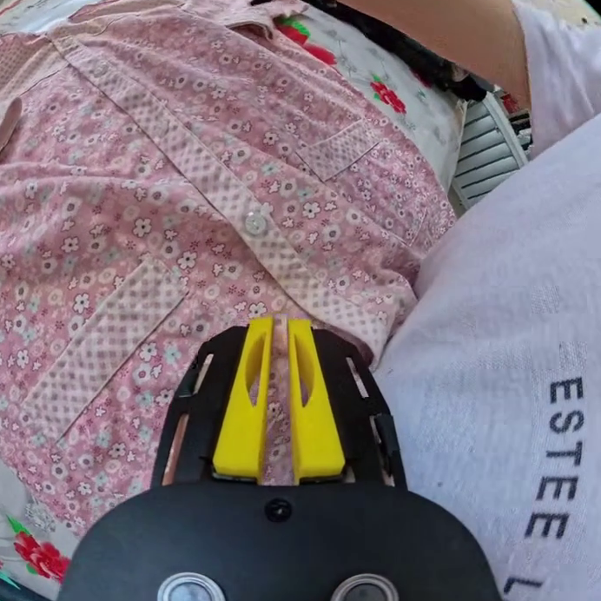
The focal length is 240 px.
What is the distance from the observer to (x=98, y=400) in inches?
5.81

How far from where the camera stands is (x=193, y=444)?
0.060 meters

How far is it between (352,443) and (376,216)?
28.0cm

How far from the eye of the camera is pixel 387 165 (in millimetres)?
321

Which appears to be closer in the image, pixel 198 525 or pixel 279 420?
pixel 198 525

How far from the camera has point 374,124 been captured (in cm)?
33.0

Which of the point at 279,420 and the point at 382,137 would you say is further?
the point at 382,137

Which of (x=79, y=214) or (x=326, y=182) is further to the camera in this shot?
(x=326, y=182)

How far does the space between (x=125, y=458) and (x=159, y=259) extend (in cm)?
17.8

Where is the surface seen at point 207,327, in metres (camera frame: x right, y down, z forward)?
(-0.078, 0.022, 0.195)

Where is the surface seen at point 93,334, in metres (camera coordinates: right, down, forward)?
(-0.170, 0.025, 0.154)

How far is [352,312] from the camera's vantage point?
0.772ft

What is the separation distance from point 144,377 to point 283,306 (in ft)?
0.448

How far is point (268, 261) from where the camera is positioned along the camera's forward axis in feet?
0.712

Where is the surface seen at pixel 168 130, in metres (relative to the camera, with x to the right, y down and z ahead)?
(-0.127, -0.172, 0.188)

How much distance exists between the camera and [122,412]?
15.5 cm

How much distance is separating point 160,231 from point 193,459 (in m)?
0.186

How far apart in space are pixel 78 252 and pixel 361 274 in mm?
273

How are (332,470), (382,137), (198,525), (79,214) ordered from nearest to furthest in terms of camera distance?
(198,525)
(332,470)
(79,214)
(382,137)

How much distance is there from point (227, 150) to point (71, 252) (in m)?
0.165

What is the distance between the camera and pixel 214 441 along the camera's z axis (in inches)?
2.44

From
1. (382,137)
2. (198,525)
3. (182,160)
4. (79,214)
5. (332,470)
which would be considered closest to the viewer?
(198,525)

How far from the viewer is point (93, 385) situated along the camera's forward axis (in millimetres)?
148
